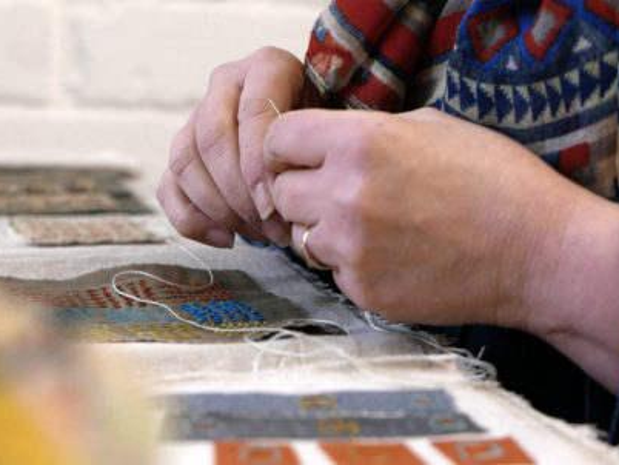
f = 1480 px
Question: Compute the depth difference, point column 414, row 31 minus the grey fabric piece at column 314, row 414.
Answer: How much farther point column 414, row 31 is than the grey fabric piece at column 314, row 414 from the camera: 180 mm.

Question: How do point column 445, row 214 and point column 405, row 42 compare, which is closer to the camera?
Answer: Measured from the camera, the closer of point column 445, row 214 and point column 405, row 42 is point column 445, row 214.

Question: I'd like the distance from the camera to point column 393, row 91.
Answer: By my estimate, point column 393, row 91 is 736 mm from the camera.

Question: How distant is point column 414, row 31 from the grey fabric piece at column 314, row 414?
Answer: Taking depth into account, the grey fabric piece at column 314, row 414 and point column 414, row 31 are 249 mm apart.

